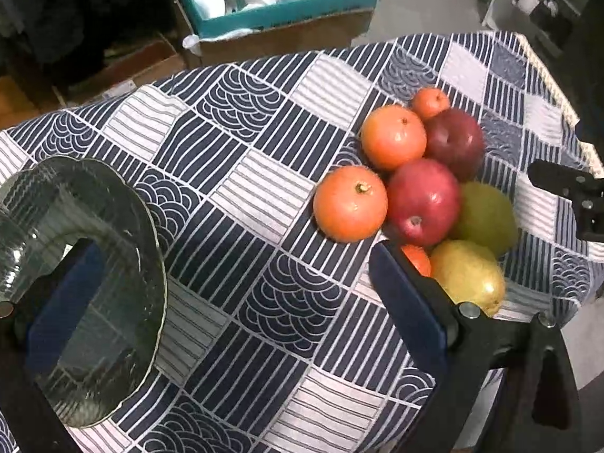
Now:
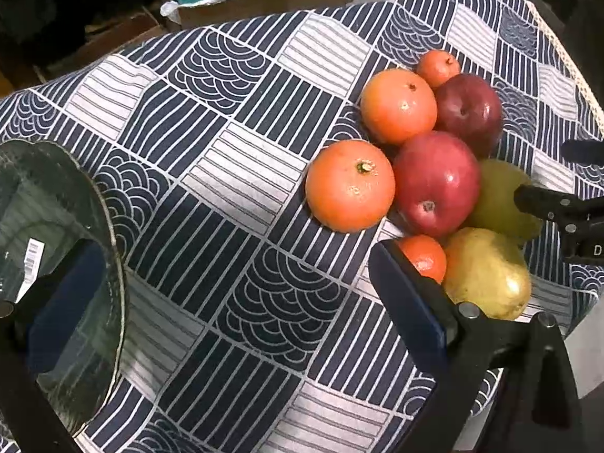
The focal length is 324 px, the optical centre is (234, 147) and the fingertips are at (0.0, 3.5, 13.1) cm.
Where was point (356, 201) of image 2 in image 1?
[355, 216]
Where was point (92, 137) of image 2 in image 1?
[128, 157]
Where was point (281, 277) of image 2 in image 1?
[292, 279]
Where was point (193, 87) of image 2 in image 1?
[218, 117]
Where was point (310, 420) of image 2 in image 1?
[315, 401]
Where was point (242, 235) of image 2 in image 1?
[259, 244]
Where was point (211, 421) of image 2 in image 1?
[230, 401]
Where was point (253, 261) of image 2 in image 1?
[269, 265]
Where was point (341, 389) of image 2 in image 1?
[342, 376]
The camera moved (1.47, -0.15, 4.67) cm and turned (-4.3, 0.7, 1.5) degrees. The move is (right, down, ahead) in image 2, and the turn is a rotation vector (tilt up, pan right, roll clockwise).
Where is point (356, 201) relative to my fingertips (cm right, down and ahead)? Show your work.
Match in image 1: (355, 216)
Lens distortion: too large to triangulate
Depth by eye ≈ 19.0 cm
Right of the camera ≈ 7.6 cm
Down from the camera ≈ 3.4 cm
Offset = (right, down, depth) − fingertips = (7.6, 3.4, 19.0) − (0.0, 3.5, 13.1) = (7.6, -0.1, 5.9) cm
Between the fingers? no
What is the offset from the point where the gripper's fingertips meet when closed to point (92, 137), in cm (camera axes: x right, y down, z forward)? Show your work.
Match in image 1: (128, 157)
Lens distortion: too large to triangulate
Depth by eye ≈ 26.8 cm
Right of the camera ≈ -12.6 cm
Down from the camera ≈ -0.9 cm
Offset = (right, down, depth) − fingertips = (-12.6, -0.9, 26.8) − (0.0, 3.5, 13.1) = (-12.6, -4.4, 13.7) cm
Between the fingers? no
